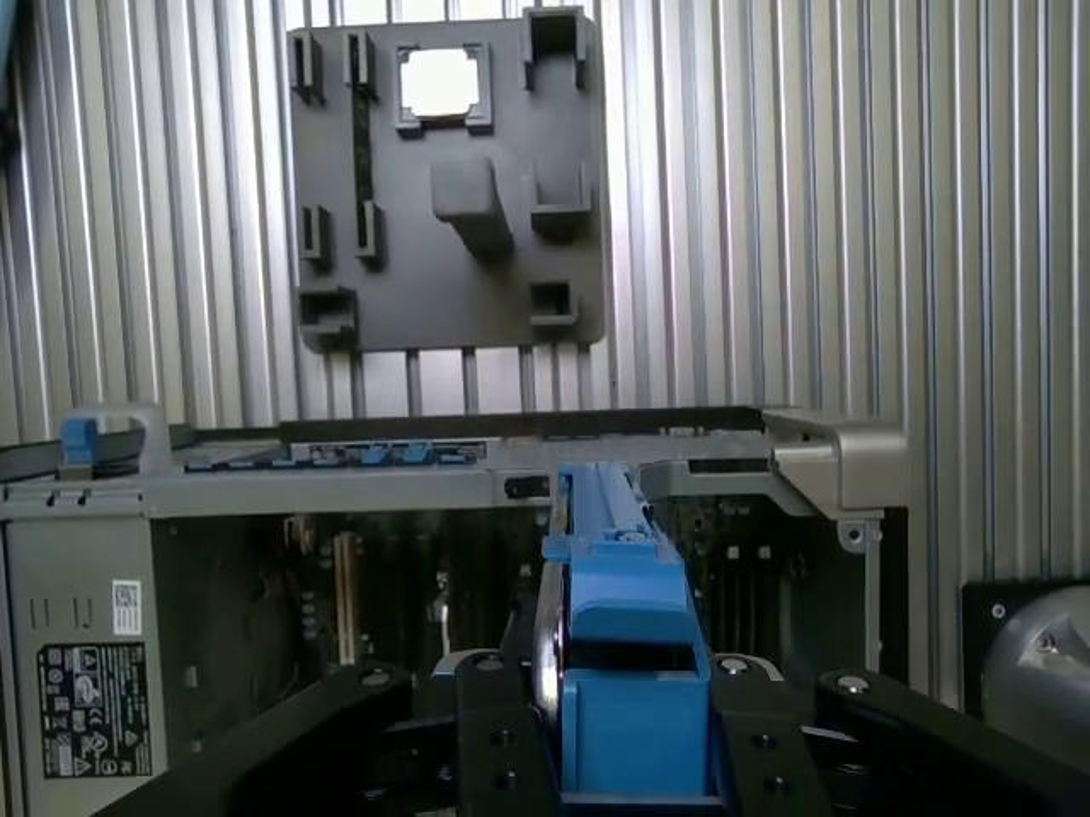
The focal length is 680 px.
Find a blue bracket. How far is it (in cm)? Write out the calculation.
Position in the image: (634, 714)
Edge pixels: (569, 636), (698, 625)
Span in pixels = √((698 − 569)² + (636 − 625)²) = 129 px
Physical span ≈ 2.0 cm
Distance from the camera = focal length × physical span ÷ span in pixels = 680 × 2.0 ÷ 129 = 10.5 cm
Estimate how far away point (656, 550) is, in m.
0.120
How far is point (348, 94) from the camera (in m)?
0.442
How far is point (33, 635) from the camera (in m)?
0.306
